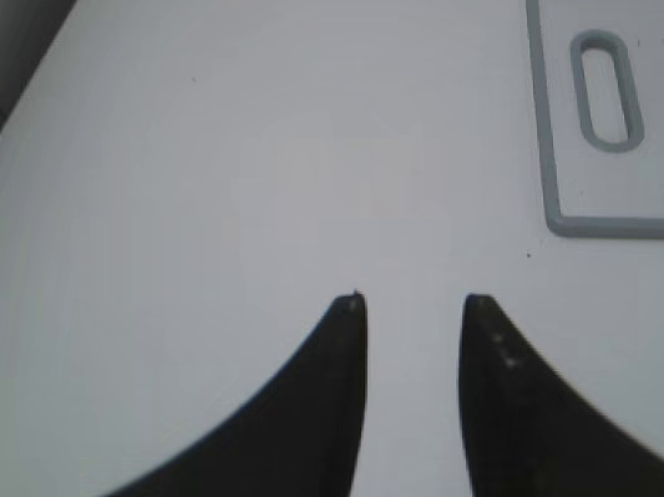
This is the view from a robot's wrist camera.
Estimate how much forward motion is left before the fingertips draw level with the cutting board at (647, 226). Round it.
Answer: 24 centimetres
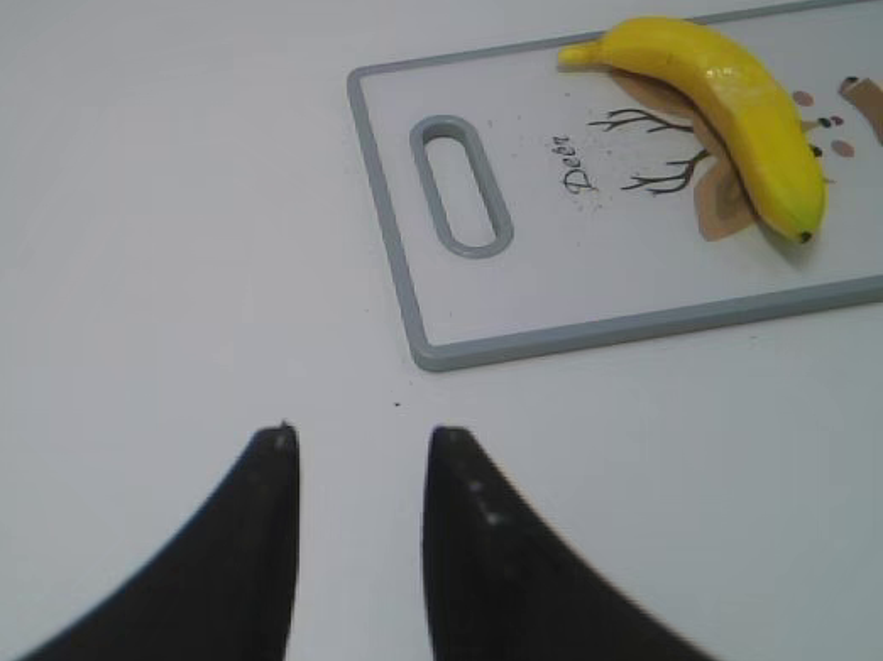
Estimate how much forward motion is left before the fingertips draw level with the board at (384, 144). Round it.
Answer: 38 centimetres
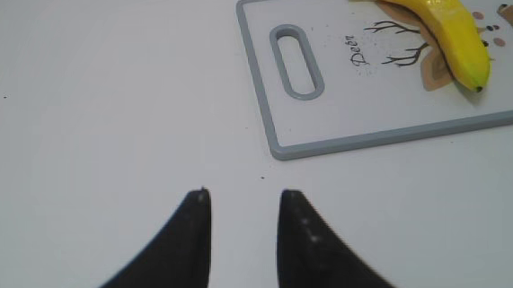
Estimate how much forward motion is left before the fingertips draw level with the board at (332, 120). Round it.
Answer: 28 centimetres
